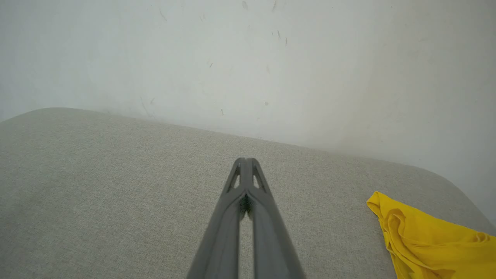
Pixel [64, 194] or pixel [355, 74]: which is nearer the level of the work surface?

pixel [64, 194]

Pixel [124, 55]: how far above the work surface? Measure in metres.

0.118

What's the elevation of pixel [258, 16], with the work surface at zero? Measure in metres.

0.238

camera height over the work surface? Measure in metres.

0.211

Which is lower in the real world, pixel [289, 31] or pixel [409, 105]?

pixel [409, 105]

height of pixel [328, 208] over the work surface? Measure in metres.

0.000

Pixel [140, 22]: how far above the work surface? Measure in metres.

0.205

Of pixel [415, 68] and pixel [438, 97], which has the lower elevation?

pixel [438, 97]

